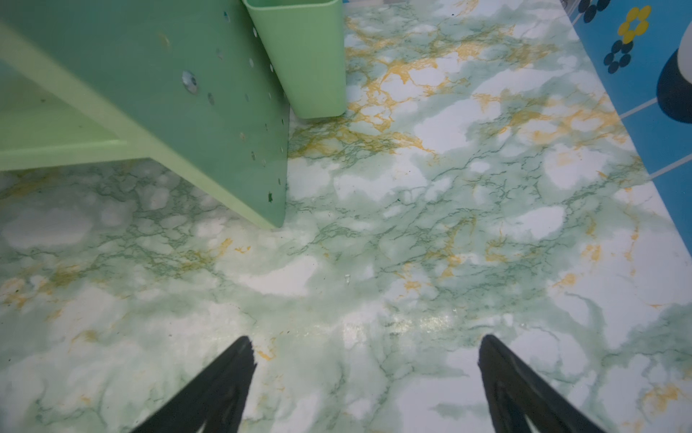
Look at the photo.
**Question:** How far is the point at column 271, row 157 away from the point at column 146, row 97?
A: 11.0 cm
B: 20.1 cm
**Answer:** A

**Question:** Is it the case that the point at column 181, row 186 lies farther from the camera than the point at column 607, row 293?
A: No
B: Yes
**Answer:** B

**Question:** How do the point at column 245, row 300 and the point at column 146, row 97 compare, which is closer to the camera?
A: the point at column 245, row 300
B: the point at column 146, row 97
**Answer:** B

**Question:** How far does the camera sit from the point at column 518, row 324?
A: 56.4 cm
B: 31.8 cm
C: 18.0 cm
**Answer:** C

